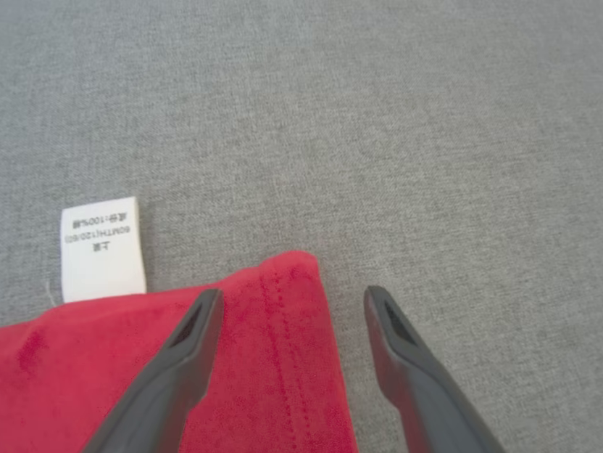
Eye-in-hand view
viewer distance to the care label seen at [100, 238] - 11.5 cm.
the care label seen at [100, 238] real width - 2.6 cm.
